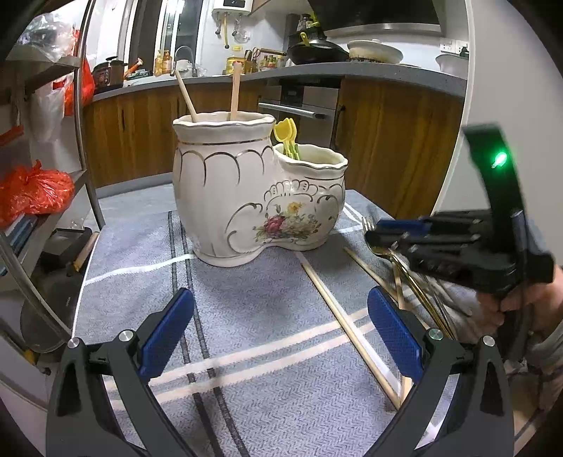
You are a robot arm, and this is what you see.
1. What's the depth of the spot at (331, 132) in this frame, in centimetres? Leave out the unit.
63.2
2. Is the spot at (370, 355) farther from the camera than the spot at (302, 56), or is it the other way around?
spot at (302, 56)
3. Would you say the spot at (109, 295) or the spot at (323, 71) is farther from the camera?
spot at (323, 71)
